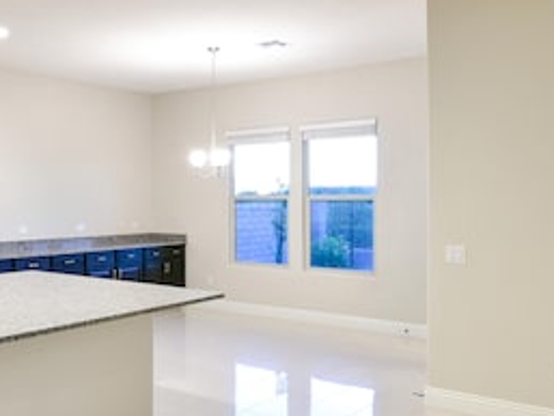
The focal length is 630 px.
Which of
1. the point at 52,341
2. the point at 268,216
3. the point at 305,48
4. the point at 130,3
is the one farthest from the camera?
the point at 268,216

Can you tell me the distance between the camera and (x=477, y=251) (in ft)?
15.3

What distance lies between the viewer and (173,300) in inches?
128

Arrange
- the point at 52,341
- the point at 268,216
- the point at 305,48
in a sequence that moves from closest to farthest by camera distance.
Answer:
the point at 52,341 → the point at 305,48 → the point at 268,216

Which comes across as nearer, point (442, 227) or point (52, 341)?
point (52, 341)

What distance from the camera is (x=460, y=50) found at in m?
4.68

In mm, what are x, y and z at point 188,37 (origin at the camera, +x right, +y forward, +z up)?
(-799, 5554, 1513)

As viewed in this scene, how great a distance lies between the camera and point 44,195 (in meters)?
6.85

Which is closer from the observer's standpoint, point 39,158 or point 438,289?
point 438,289

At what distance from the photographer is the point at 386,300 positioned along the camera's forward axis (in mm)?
7136

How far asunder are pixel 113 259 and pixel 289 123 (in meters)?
2.60

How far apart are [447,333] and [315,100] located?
3.51 metres

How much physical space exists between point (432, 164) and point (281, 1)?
5.15 feet

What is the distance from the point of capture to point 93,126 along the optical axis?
24.9 feet

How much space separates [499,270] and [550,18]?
161 cm

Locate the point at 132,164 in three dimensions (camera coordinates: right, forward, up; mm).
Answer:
(-1938, 8235, 578)

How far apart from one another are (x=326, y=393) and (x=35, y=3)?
3568 millimetres

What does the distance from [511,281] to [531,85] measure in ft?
4.11

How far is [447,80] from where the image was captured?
15.5ft

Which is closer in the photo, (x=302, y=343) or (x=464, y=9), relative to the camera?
(x=464, y=9)

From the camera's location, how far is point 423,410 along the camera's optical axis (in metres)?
4.64

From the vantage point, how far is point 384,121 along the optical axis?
713 cm

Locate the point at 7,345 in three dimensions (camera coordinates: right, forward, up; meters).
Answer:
(-1.23, 2.71, -0.64)
